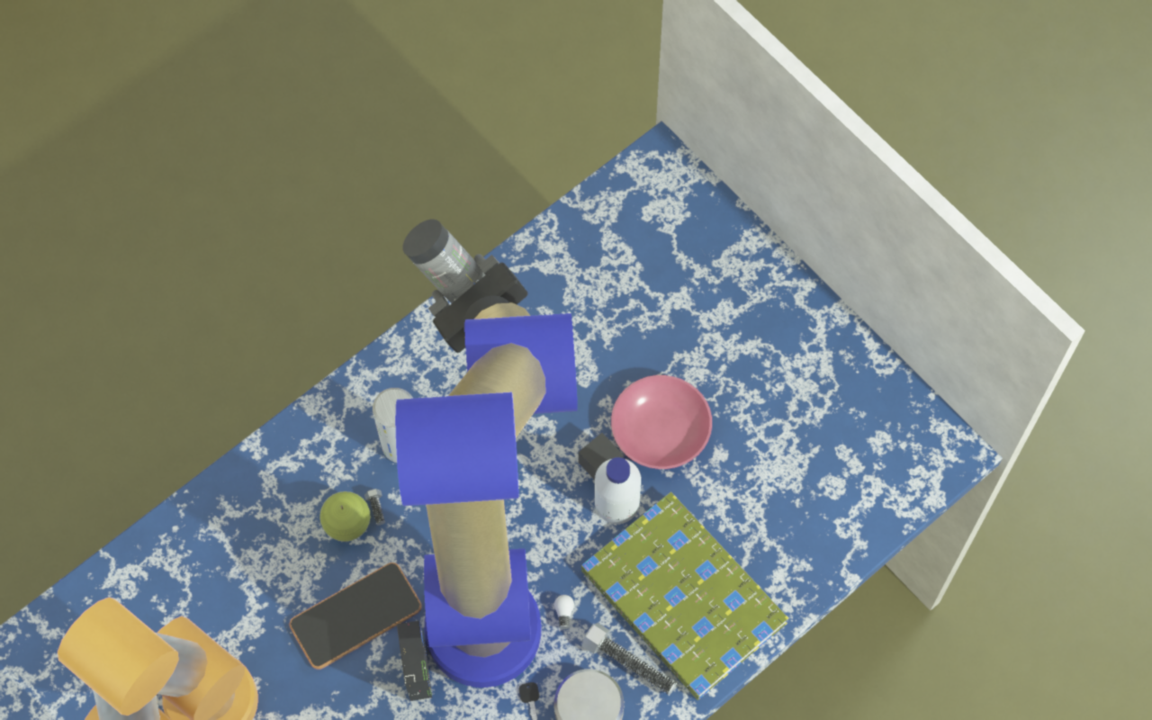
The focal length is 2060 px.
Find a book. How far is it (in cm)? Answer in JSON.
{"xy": [684, 595], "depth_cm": 256.1}
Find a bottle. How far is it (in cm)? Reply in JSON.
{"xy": [617, 490], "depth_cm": 253.5}
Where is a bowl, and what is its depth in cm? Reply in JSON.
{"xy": [661, 421], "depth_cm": 267.4}
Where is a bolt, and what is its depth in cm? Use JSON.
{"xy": [375, 505], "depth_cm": 262.0}
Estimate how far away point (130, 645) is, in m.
2.14
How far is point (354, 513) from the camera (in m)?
2.57
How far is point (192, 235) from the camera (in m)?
3.53
